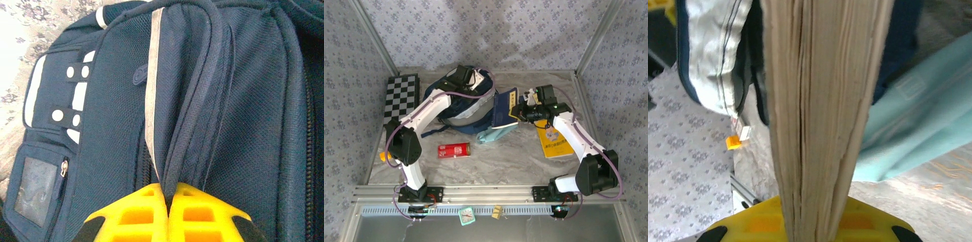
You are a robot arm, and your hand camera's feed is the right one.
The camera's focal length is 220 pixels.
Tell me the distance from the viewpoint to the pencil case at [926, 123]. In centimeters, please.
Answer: 20.3
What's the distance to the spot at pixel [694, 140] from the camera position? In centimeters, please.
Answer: 72.0
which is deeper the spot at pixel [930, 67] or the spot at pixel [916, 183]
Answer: spot at pixel [916, 183]
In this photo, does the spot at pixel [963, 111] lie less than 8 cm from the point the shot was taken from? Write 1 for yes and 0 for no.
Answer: 0
